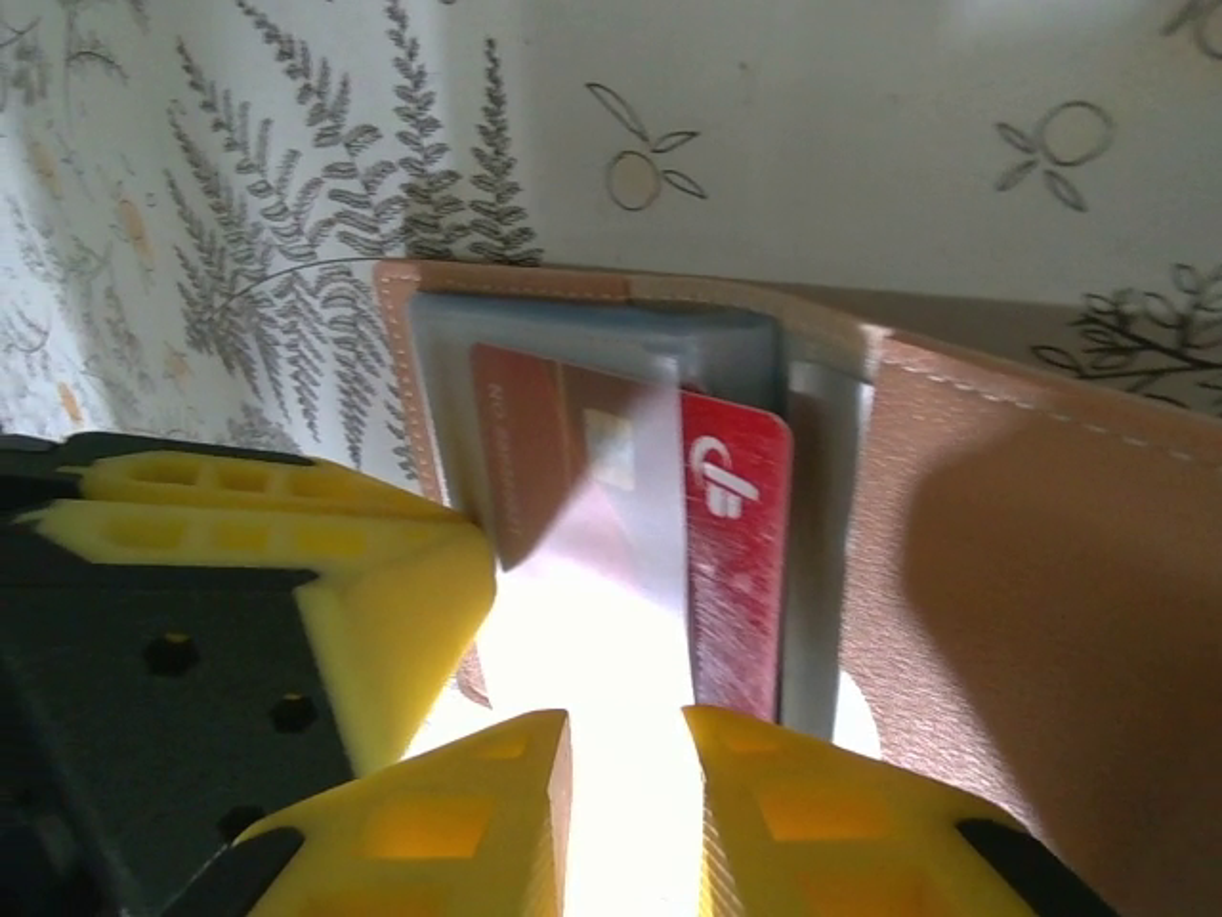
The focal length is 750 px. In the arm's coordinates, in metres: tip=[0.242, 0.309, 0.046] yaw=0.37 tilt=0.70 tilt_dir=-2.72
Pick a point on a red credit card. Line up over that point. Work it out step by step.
Red credit card: pixel (736, 447)
Where the gripper would land: (714, 656)
Error right in the image: about 0.002 m
Error up in the image: about 0.035 m
Image right, in the arm's axes = (cos(yaw), sin(yaw)) = (cos(0.37), sin(0.37)) = (0.932, 0.362)
Image up, in the arm's axes = (-sin(yaw), cos(yaw)) = (-0.362, 0.932)
Move = error right * image right + error up * image up = 0.002 * (0.932, 0.362) + 0.035 * (-0.362, 0.932) = (-0.011, 0.033) m
Goal = tip + move = (0.242, 0.309) + (-0.011, 0.033) = (0.231, 0.342) m
Distance to move = sqrt((-0.011)^2 + 0.033^2) = 0.035 m
Lined up before moving (within 0.02 m)? 0.035 >= 0.02, so no
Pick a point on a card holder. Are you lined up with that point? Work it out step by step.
Card holder: pixel (1007, 524)
Where the gripper would land: (714, 656)
Error right in the image: about 0.031 m
Error up in the image: about 0.031 m
Image right, in the arm's axes = (cos(yaw), sin(yaw)) = (cos(0.37), sin(0.37)) = (0.932, 0.362)
Image up, in the arm's axes = (-sin(yaw), cos(yaw)) = (-0.362, 0.932)
Move = error right * image right + error up * image up = 0.031 * (0.932, 0.362) + 0.031 * (-0.362, 0.932) = (0.018, 0.040) m
Goal = tip + move = (0.242, 0.309) + (0.018, 0.040) = (0.260, 0.349) m
Distance to move = sqrt(0.018^2 + 0.040^2) = 0.044 m
Lined up (within 0.02 m)? 0.044 >= 0.02, so no
